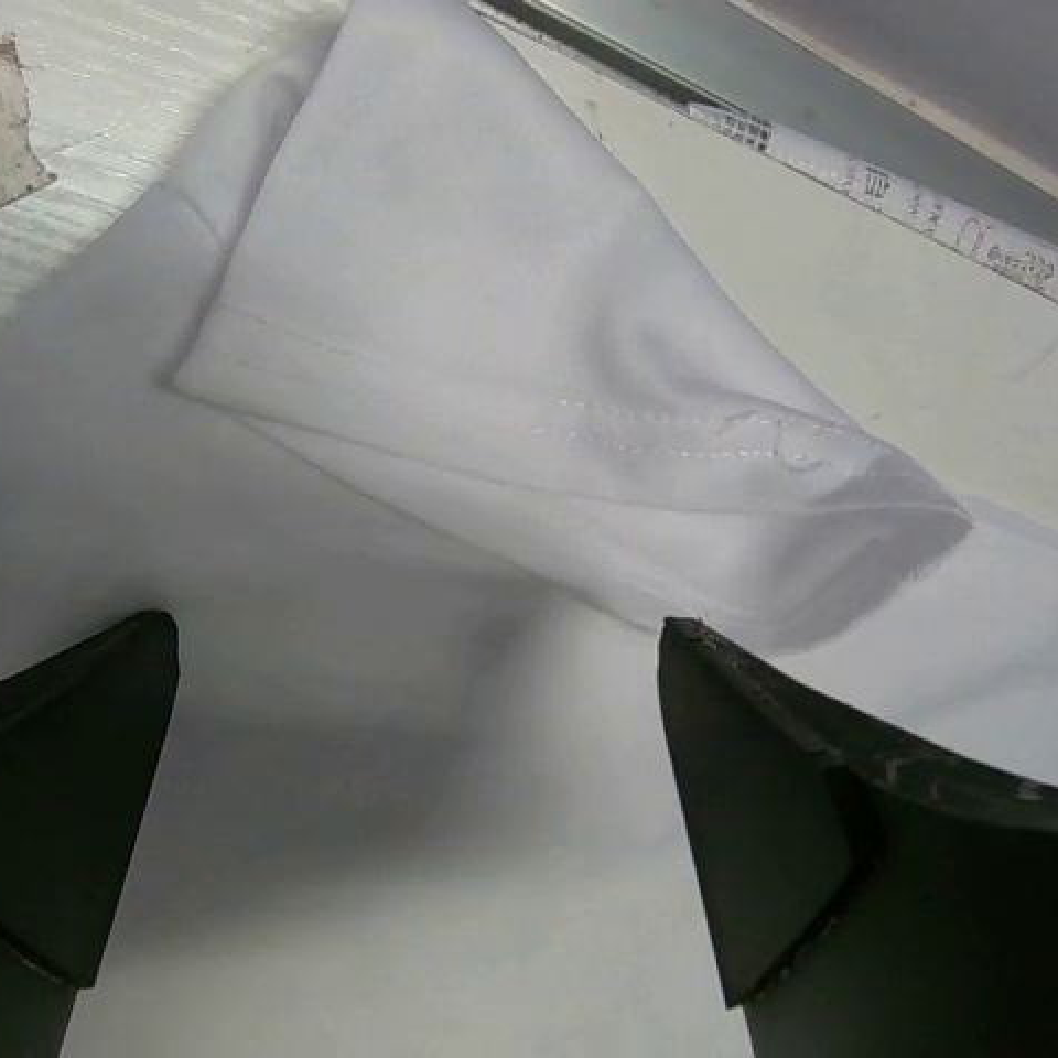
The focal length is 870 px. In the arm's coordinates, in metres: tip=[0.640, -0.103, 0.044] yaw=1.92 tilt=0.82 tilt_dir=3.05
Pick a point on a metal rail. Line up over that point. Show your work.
Metal rail: at (924, 210)
Spot straight below the gripper: (375, 609)
Gap right in the image ≈ 0.138 m
Gap up in the image ≈ 0.085 m
Image right, in the arm's axes = (cos(yaw), sin(yaw)) = (cos(1.92), sin(1.92)) = (-0.342, 0.940)
Image up, in the arm's axes = (-sin(yaw), cos(yaw)) = (-0.940, -0.342)
Move = gap right · image right + gap up · image up = 0.138 · (-0.342, 0.940) + 0.085 · (-0.940, -0.342) = (-0.127, 0.101) m
Target = tip + move = (0.640, -0.103) + (-0.127, 0.101) = (0.513, -0.002) m
Length of the move = √((-0.127)² + 0.101²) = 0.162 m
Already lined up (within 0.02 m)? 0.162 ≥ 0.02, so no
